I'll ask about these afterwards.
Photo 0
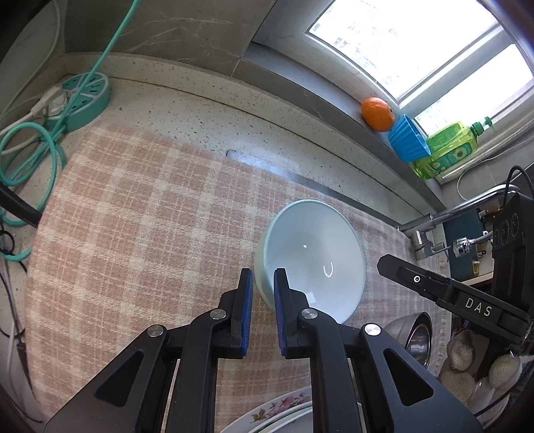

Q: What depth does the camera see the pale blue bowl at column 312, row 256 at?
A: From where the picture was taken, the pale blue bowl at column 312, row 256 is about 0.18 m away.
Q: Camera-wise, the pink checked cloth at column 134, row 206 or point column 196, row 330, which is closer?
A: Weighing the pink checked cloth at column 134, row 206 against point column 196, row 330 for camera distance, the nearer is point column 196, row 330.
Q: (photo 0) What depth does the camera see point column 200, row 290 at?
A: Looking through the camera, point column 200, row 290 is about 0.16 m away.
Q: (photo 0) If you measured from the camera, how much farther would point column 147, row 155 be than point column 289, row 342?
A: The extra depth of point column 147, row 155 over point column 289, row 342 is 0.11 m.
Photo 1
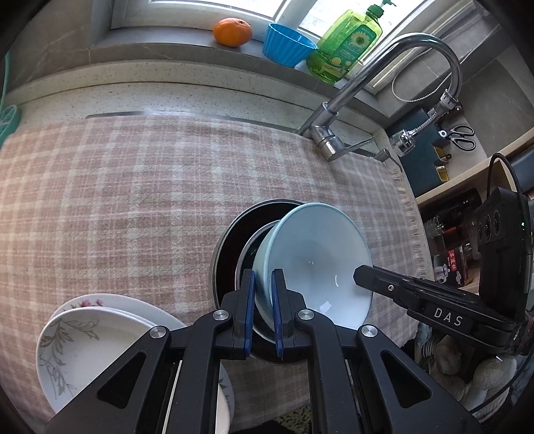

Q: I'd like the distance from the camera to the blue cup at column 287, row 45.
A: The depth of the blue cup at column 287, row 45 is 0.28 m.
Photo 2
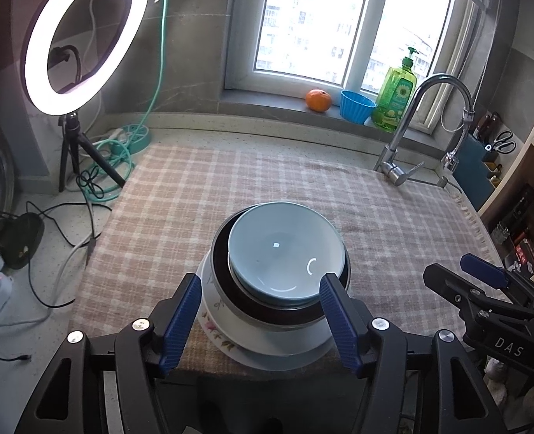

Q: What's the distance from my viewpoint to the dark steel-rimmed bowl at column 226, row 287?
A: The depth of the dark steel-rimmed bowl at column 226, row 287 is 0.20 m.
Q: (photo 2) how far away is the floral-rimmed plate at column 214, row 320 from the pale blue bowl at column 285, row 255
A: The actual distance between the pale blue bowl at column 285, row 255 and the floral-rimmed plate at column 214, row 320 is close to 0.10 m.
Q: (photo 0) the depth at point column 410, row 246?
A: The z-distance from the camera to point column 410, row 246 is 0.37 m.
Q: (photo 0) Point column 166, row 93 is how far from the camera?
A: The estimated depth of point column 166, row 93 from the camera is 0.25 m.
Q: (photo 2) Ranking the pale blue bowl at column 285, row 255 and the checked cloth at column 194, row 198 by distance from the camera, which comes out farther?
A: Of the pale blue bowl at column 285, row 255 and the checked cloth at column 194, row 198, the more remote from the camera is the checked cloth.
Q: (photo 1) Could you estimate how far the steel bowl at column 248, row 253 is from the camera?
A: As far as I can tell, the steel bowl at column 248, row 253 is 0.15 m from the camera.
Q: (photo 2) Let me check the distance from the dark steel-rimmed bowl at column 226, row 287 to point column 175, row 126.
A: The segment joining the dark steel-rimmed bowl at column 226, row 287 and point column 175, row 126 has a length of 0.56 m.
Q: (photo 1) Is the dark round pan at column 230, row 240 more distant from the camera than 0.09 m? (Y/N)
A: Y
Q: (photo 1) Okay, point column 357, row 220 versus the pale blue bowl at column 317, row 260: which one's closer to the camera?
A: Between point column 357, row 220 and the pale blue bowl at column 317, row 260, the one that comes first in depth is the pale blue bowl at column 317, row 260.
